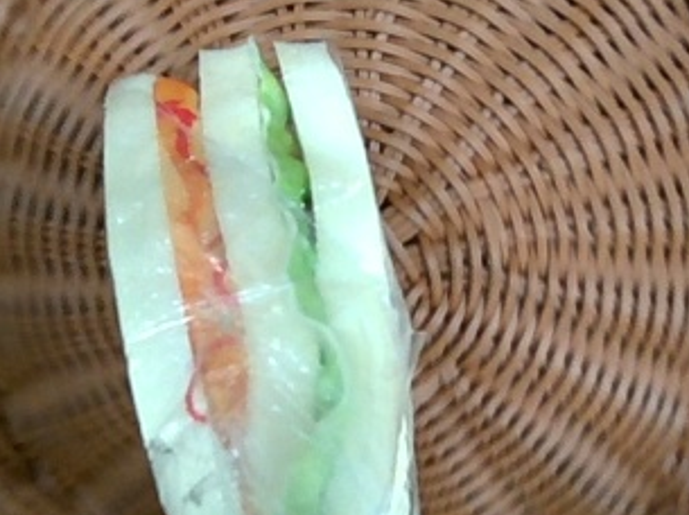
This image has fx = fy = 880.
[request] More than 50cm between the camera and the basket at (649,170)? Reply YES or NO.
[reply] NO.
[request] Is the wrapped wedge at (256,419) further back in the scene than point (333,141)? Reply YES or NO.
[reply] NO.
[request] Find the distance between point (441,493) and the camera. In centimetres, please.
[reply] Around 24.2cm.
